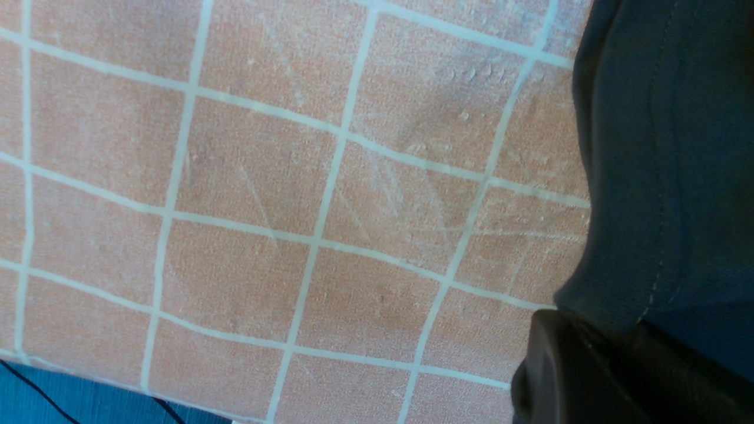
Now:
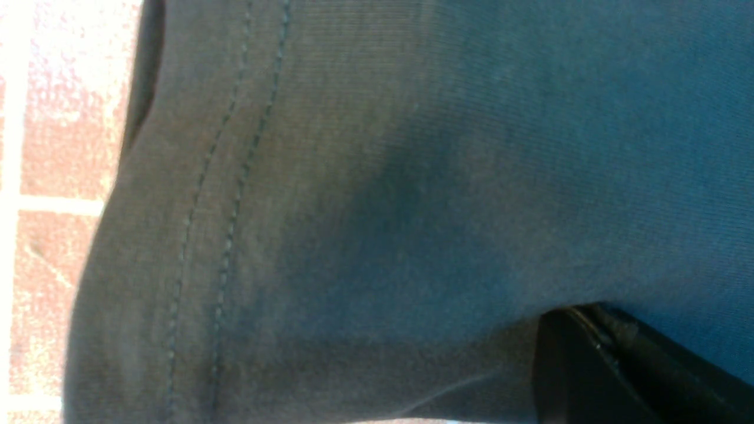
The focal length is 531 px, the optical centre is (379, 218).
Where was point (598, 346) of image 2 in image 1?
on the gripper
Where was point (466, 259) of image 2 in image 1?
out of view
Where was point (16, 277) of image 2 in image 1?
out of view
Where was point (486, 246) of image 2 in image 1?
out of view
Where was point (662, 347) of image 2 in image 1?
on the gripper
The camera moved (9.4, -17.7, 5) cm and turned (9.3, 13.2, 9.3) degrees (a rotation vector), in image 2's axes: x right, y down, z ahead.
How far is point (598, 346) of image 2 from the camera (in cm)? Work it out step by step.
In image 1: it moves with the camera, so can't triangulate
Depth by eye ≈ 9.9 cm
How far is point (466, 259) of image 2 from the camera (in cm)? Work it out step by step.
In image 1: out of view, so can't triangulate
Depth by eye ≈ 10.7 cm
